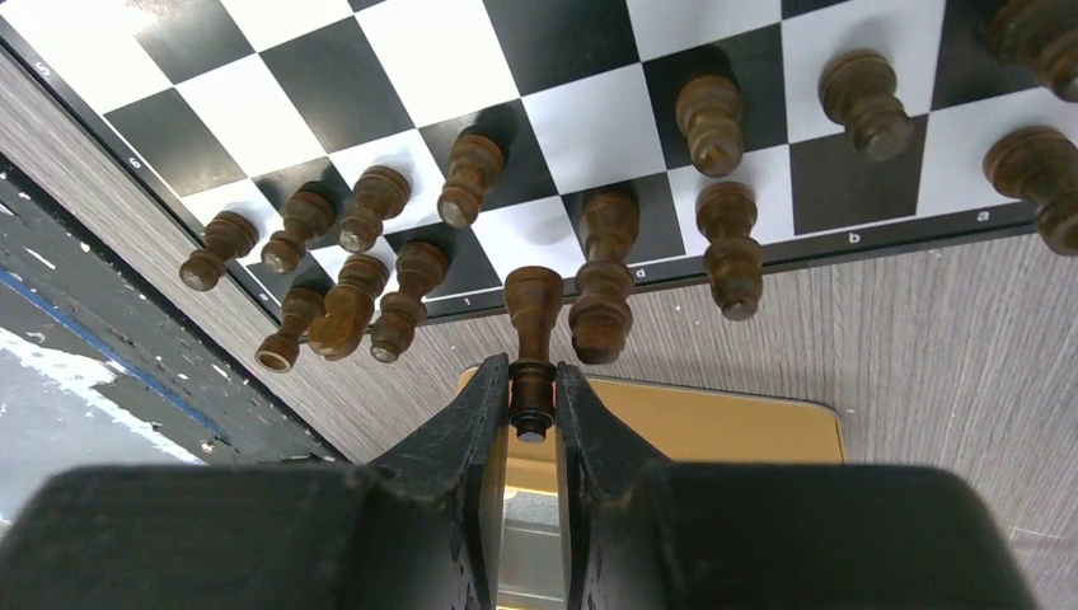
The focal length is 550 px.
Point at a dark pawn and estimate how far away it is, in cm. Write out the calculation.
Pixel: (230, 229)
Opposite edges: (184, 283), (246, 220)
Apparent size = √((246 − 184)² + (283 − 220)²) = 88 px
True size ≈ 2.9 cm
Distance = focal length × true size ÷ apparent size = 550 × 2.9 ÷ 88 = 18.1 cm
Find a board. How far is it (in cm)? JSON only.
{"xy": [244, 95], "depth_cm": 15.3}
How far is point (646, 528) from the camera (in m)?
0.04
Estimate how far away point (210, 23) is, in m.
0.14
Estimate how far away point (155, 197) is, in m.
0.19
